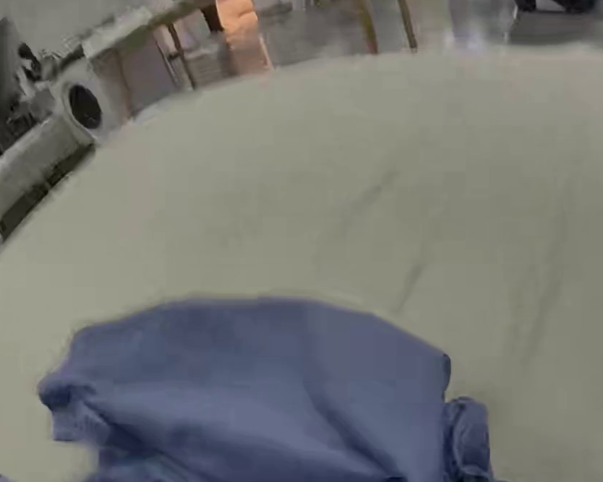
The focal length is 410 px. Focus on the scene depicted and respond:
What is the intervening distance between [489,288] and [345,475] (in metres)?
0.168

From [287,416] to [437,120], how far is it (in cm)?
41.6

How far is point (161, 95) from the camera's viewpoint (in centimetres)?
269.5

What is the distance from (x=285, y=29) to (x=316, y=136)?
5.449 metres

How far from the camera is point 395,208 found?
361 mm

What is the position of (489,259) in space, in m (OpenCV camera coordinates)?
(0.135, 0.011, 0.274)

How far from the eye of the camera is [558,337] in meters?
0.205

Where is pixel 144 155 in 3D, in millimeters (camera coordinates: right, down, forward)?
(-339, -184, 848)

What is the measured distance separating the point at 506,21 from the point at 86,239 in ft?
10.611

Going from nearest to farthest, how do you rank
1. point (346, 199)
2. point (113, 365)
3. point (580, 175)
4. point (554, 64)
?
point (113, 365)
point (580, 175)
point (346, 199)
point (554, 64)

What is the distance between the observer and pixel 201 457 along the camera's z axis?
184mm

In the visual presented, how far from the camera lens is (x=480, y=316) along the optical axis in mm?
240

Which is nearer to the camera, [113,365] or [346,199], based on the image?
[113,365]

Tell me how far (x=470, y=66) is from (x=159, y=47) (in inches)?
102.36

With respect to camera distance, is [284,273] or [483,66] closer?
[284,273]

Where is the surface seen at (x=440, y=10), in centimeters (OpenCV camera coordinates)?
(117.9, -235.1, 358.4)

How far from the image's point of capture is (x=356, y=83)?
2.270 ft

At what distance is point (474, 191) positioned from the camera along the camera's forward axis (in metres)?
0.343

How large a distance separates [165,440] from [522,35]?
2.915 meters

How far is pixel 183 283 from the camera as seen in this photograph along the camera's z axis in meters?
0.402

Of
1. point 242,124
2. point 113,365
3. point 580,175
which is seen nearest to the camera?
point 113,365

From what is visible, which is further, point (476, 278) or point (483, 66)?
point (483, 66)

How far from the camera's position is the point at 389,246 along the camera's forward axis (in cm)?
32.6
